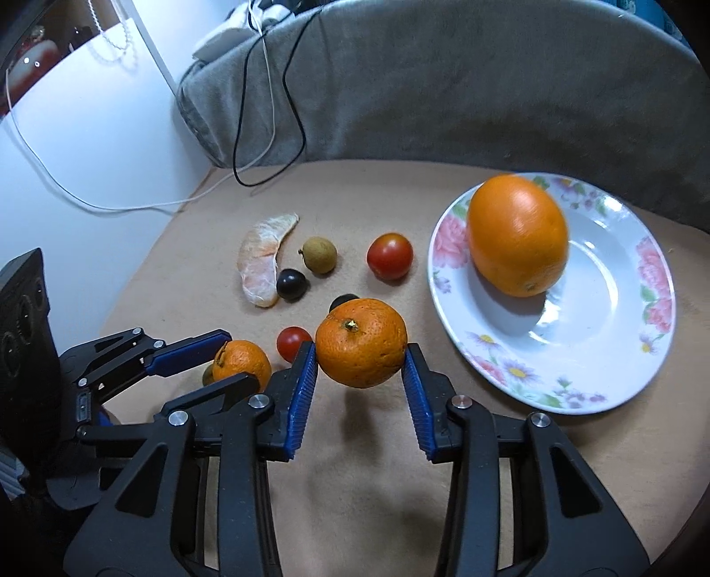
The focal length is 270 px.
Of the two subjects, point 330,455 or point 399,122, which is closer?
point 330,455

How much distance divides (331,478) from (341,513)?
23mm

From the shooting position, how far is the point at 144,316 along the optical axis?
0.851 ft

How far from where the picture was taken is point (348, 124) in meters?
0.266

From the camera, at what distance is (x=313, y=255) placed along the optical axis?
0.654ft

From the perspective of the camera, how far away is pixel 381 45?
0.172 meters

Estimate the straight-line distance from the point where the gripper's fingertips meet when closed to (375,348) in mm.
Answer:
31

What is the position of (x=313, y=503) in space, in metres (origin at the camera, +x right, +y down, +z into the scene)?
(-0.024, 0.126, 0.114)

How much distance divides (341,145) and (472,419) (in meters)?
0.308

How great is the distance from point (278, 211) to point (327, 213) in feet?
0.222

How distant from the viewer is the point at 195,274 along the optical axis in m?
0.270

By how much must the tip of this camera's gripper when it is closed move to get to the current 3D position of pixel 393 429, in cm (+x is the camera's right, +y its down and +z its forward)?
(1.9, 4.5, 0.4)

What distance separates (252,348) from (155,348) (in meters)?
0.064

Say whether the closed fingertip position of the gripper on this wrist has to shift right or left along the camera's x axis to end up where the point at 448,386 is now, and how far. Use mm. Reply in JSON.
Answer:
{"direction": "right", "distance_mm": 31}

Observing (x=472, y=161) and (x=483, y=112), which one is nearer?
(x=483, y=112)

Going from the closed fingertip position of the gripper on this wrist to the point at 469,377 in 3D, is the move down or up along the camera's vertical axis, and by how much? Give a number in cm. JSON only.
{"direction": "down", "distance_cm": 1.8}

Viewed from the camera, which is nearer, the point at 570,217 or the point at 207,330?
the point at 570,217

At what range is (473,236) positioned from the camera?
0.473 ft

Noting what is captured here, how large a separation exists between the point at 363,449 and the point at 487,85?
277 millimetres

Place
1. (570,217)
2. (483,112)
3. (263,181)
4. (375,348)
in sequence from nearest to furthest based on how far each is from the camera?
(375,348), (570,217), (483,112), (263,181)

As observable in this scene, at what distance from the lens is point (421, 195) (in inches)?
9.25

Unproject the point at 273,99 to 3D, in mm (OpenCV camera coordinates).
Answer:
(-101, -218, 268)

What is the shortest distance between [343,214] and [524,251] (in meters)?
0.171

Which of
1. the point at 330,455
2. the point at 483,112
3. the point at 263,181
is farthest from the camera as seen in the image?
the point at 263,181

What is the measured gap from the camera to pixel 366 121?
0.253m

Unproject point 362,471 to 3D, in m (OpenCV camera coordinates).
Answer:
(0.003, 0.104, 0.122)

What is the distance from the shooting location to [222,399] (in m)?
0.113
